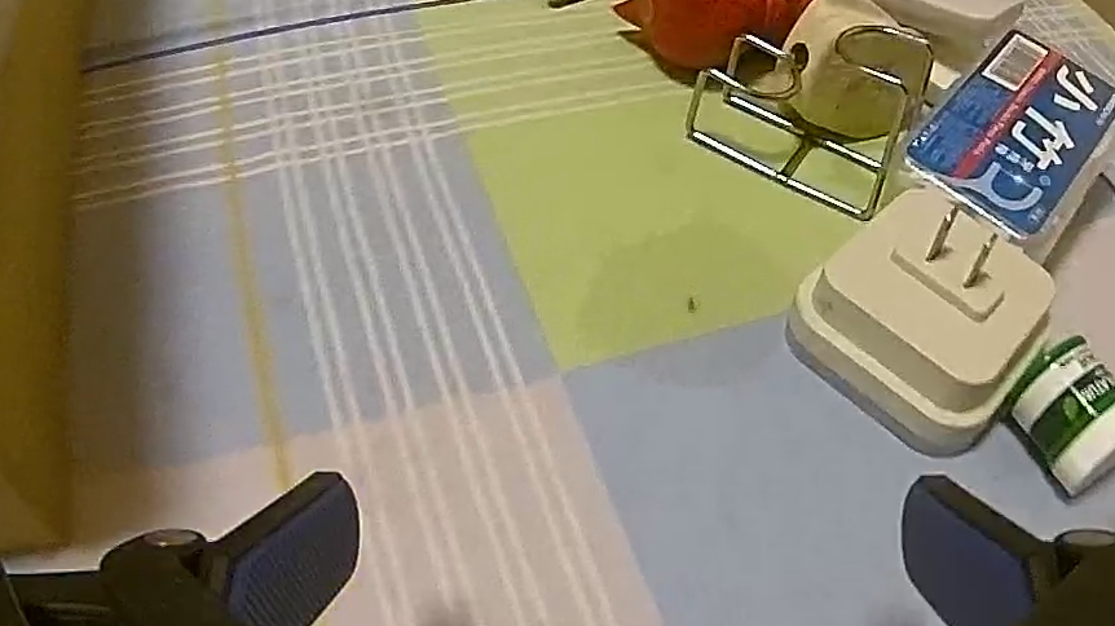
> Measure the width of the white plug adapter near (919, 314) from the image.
Looks like 5.8cm.
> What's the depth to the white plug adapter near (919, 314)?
24.5cm or so.
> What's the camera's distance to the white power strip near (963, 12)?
Close to 32.3cm.
